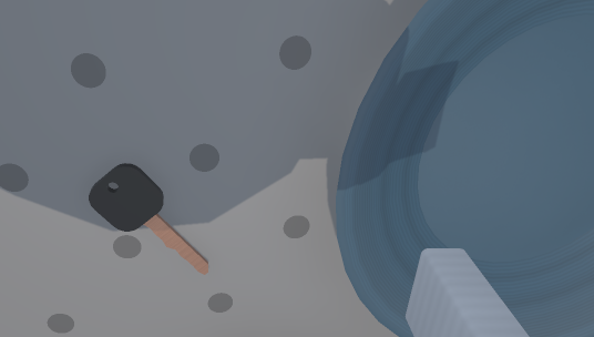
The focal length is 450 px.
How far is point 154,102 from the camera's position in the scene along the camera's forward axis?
149 millimetres

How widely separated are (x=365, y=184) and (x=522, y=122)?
67 mm

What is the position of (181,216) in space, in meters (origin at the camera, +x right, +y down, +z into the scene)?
(-0.044, 0.018, 0.168)

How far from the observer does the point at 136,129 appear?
0.151 meters

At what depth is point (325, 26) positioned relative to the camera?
153 mm

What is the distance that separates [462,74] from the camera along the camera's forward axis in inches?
6.54

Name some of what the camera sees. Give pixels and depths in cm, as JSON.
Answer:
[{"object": "plate", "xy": [543, 136], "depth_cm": 18.5}, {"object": "key", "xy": [139, 208], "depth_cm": 15.9}]

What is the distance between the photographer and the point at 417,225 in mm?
187

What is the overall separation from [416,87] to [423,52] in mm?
12

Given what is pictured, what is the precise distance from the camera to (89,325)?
177mm

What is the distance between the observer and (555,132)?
186mm

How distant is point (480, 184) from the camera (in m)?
0.188

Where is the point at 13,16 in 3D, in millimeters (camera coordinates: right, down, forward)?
(-84, -45, 130)
